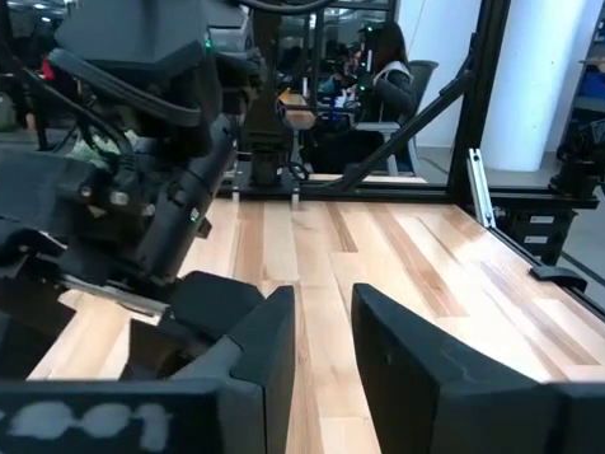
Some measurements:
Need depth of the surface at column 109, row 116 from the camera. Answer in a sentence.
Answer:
The depth is 19.5 cm.
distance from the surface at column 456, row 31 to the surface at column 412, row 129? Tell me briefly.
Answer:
Best guess: 358.2 cm.
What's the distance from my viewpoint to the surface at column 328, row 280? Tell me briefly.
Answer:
Approximately 50.0 cm.
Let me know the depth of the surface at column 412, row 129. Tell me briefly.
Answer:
74.6 cm or so.
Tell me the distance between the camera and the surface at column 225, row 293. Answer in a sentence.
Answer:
I'd estimate 18.5 cm.
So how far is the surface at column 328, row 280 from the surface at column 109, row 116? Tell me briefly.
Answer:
35.0 cm or so.
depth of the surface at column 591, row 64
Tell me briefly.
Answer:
Somewhere near 385.8 cm.
